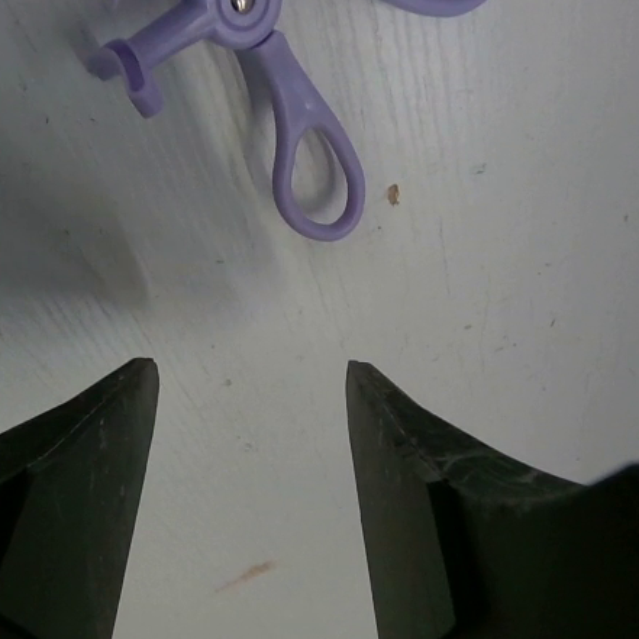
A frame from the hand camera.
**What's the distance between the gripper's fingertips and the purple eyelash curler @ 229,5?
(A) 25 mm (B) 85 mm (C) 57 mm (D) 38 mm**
B

